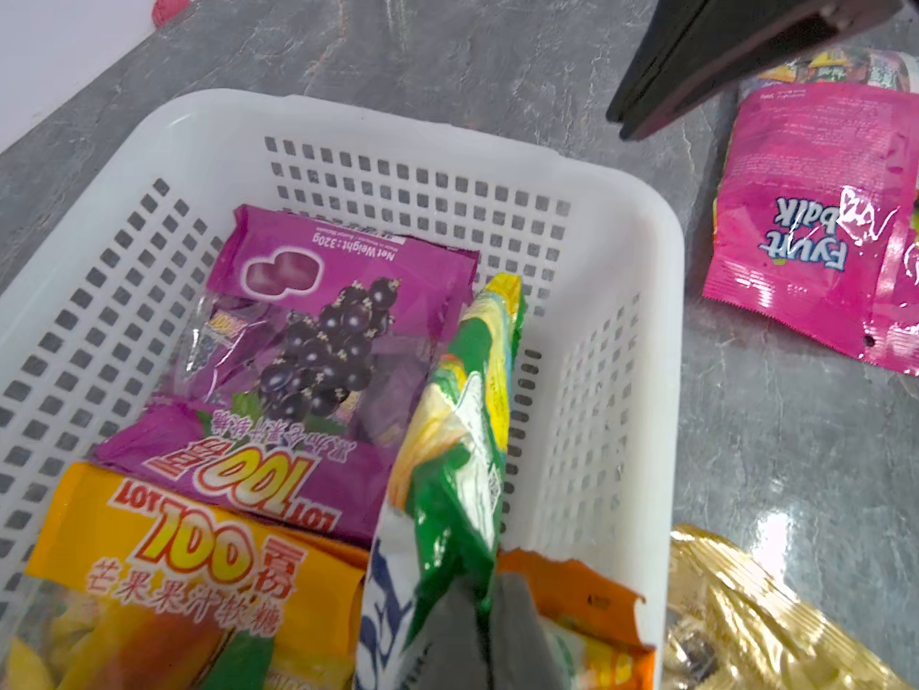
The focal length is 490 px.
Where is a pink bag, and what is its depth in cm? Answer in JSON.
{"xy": [885, 240], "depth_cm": 31.3}
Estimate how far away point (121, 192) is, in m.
0.230
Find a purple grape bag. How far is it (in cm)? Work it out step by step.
Position in the image: (270, 428)
Opposite edges: (227, 508), (344, 227)
Size in pixels = √((344 − 227)² + (508 − 227)²) = 304 px
Actual size ≈ 12.9 cm
Depth = focal length × actual size ÷ size in pixels = 490 × 12.9 ÷ 304 = 20.8 cm
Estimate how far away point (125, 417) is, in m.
0.239
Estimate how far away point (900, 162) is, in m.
0.321
